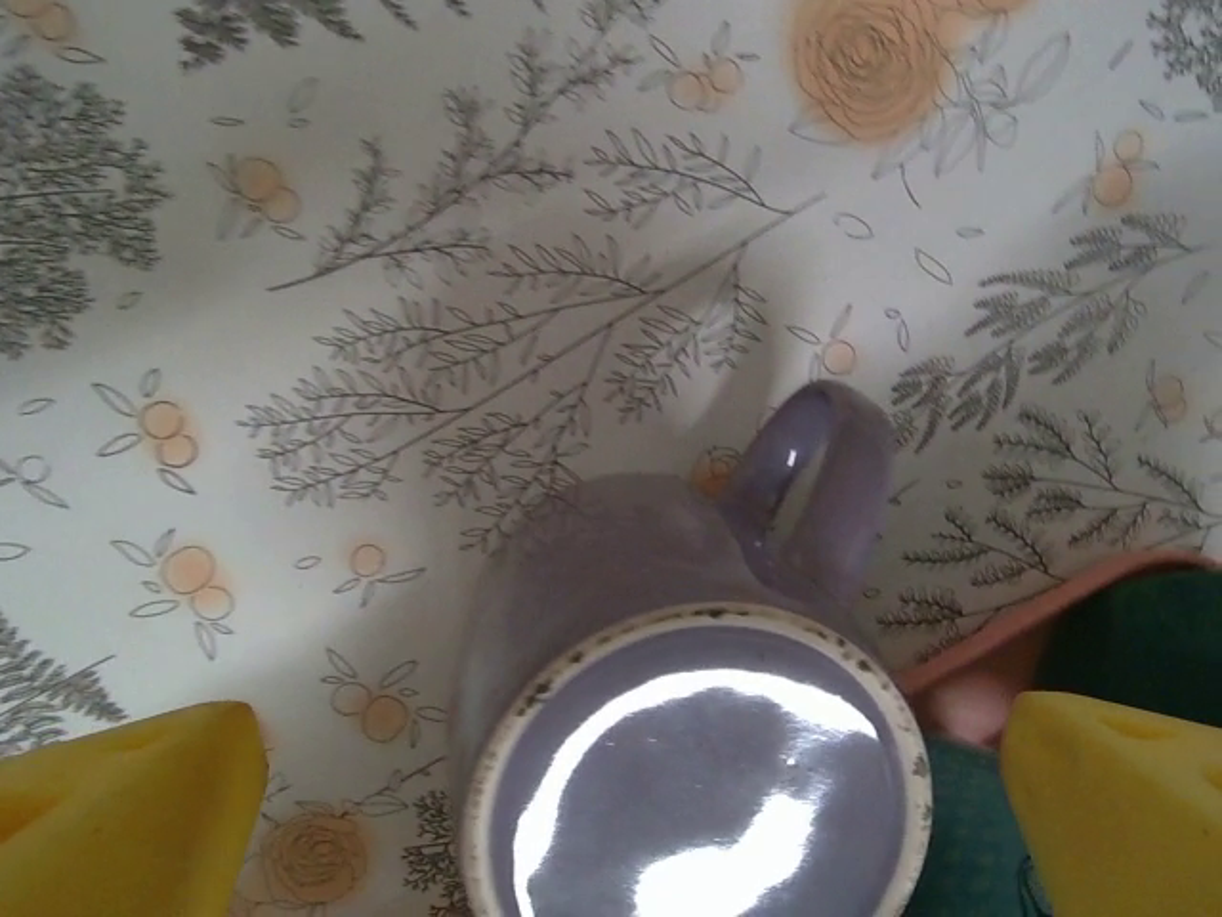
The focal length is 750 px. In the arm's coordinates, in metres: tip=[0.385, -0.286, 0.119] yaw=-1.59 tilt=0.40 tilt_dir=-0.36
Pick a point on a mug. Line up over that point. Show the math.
Mug: pixel (684, 736)
Spot straight below the gripper: (616, 688)
Offset right in the picture ≈ 0.010 m
Offset up in the picture ≈ -0.009 m
Picture right, in the arm's axes = (cos(yaw), sin(yaw)) = (cos(-1.59), sin(-1.59)) = (-0.019, -1.000)
Picture up, in the arm's axes = (-sin(yaw), cos(yaw)) = (1.000, -0.019)
Move = offset right × picture right + offset up × picture up = 0.010 × (-0.019, -1.000) + (-0.009) × (1.000, -0.019) = (-0.009, -0.010) m
Goal = tip + move = (0.385, -0.286) + (-0.009, -0.010) = (0.376, -0.296) m
Distance to move = √((-0.009)² + (-0.010)²) = 0.013 m
Lined up before moving (within 0.02 m)? 0.013 < 0.02, so yes
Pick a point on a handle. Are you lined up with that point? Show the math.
Handle: pixel (825, 419)
Spot straight below the gripper: (616, 688)
Offset right in the picture ≈ 0.050 m
Offset up in the picture ≈ 0.037 m
Picture right, in the arm's axes = (cos(yaw), sin(yaw)) = (cos(-1.59), sin(-1.59)) = (-0.019, -1.000)
Picture up, in the arm's axes = (-sin(yaw), cos(yaw)) = (1.000, -0.019)
Move = offset right × picture right + offset up × picture up = 0.050 × (-0.019, -1.000) + 0.037 × (1.000, -0.019) = (0.036, -0.051) m
Goal = tip + move = (0.385, -0.286) + (0.036, -0.051) = (0.421, -0.337) m
Distance to move = √(0.036² + (-0.051)²) = 0.062 m
Lined up (within 0.02 m)? 0.062 ≥ 0.02, so no
